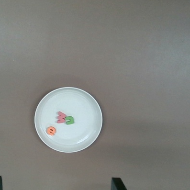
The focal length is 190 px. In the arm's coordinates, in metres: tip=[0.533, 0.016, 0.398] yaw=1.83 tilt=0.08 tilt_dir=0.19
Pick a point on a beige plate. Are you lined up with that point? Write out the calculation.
Beige plate: at (81, 104)
Going straight down, the gripper lands at: (66, 107)
Offset right in the picture ≈ 0.044 m
Offset up in the picture ≈ 0.011 m
Picture right, in the arm's axes = (cos(yaw), sin(yaw)) = (cos(1.83), sin(1.83)) = (-0.256, 0.967)
Picture up, in the arm's axes = (-sin(yaw), cos(yaw)) = (-0.967, -0.256)
Move = offset right · picture right + offset up · picture up = 0.044 · (-0.256, 0.967) + 0.011 · (-0.967, -0.256) = (-0.022, 0.040) m
Target = tip + move = (0.533, 0.016) + (-0.022, 0.040) = (0.511, 0.056) m
Length of the move = √((-0.022)² + 0.040²) = 0.046 m
Lined up (within 0.02 m)? 0.046 ≥ 0.02, so no
